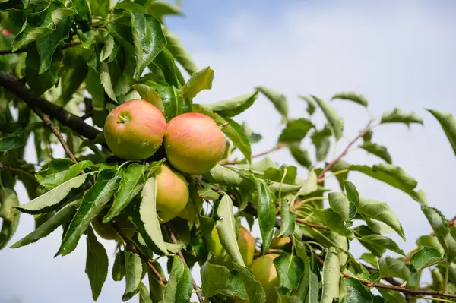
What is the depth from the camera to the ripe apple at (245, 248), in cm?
154.5
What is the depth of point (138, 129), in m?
1.42
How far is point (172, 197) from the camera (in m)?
1.42
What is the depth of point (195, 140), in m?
1.44
